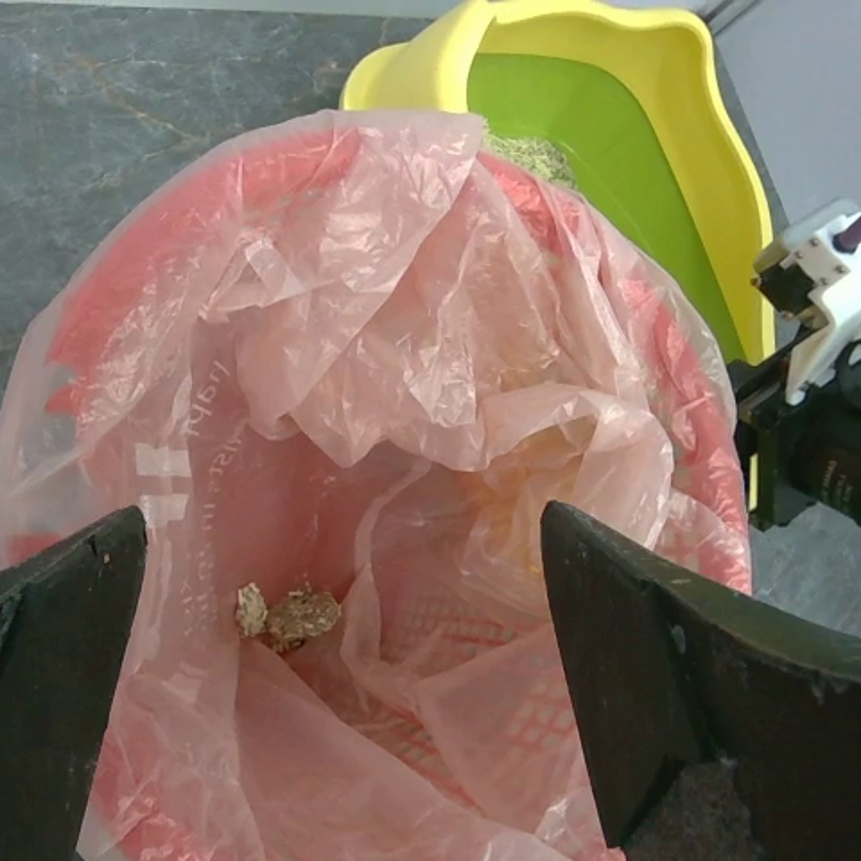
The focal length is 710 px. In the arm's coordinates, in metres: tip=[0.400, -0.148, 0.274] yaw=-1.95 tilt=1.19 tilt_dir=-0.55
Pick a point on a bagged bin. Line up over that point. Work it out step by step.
Bagged bin: at (151, 341)
Spot straight below the gripper: (190, 582)
Gap right in the image ≈ -0.037 m
Gap up in the image ≈ 0.052 m
Image right, in the arm's axes = (cos(yaw), sin(yaw)) = (cos(-1.95), sin(-1.95)) = (-0.370, -0.929)
Image up, in the arm's axes = (-sin(yaw), cos(yaw)) = (0.929, -0.370)
Move = gap right × image right + gap up × image up = -0.037 × (-0.370, -0.929) + 0.052 × (0.929, -0.370) = (0.062, 0.015) m
New position = tip + move = (0.400, -0.148) + (0.062, 0.015) = (0.462, -0.133) m
Length of the move = √(0.062² + 0.015²) = 0.064 m
Lined up before the move (within 0.02 m)? 0.064 ≥ 0.02, so no
